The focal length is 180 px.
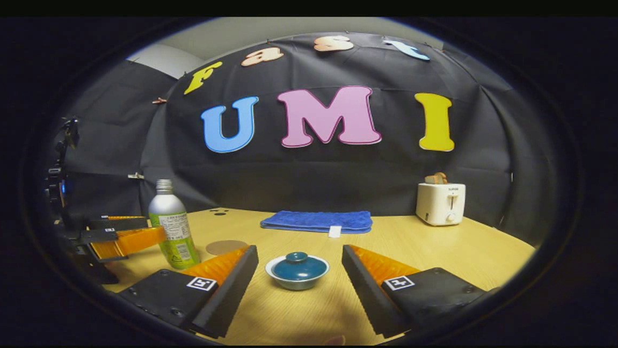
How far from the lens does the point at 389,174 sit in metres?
0.578

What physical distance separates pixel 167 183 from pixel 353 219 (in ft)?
1.663

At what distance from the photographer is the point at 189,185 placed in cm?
72.4

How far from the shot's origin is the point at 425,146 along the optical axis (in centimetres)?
51.1

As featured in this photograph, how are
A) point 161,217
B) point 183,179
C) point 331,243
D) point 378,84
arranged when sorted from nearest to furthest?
point 161,217 < point 331,243 < point 378,84 < point 183,179

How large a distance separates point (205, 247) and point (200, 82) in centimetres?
99.5

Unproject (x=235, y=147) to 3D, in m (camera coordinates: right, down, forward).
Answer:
(-0.307, -0.131, 0.666)

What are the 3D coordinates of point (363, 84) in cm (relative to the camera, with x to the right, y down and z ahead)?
(21.7, -40.0, 56.3)

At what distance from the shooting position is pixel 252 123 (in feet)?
2.117

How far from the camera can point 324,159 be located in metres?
0.623

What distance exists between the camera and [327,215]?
59.1 cm

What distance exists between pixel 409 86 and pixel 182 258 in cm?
85.7

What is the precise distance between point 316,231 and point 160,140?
3.078ft

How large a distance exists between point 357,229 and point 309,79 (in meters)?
0.654

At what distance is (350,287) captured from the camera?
19.2 cm

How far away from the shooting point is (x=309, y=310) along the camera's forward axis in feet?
0.464

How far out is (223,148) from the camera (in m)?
0.676

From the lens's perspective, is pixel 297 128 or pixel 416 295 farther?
pixel 297 128

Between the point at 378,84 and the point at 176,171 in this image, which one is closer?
the point at 378,84

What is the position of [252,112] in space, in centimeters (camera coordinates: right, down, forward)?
(-23.1, -29.4, 64.2)

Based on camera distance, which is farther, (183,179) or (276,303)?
(183,179)

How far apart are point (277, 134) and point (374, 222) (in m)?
0.513

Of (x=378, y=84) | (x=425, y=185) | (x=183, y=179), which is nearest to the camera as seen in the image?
(x=425, y=185)
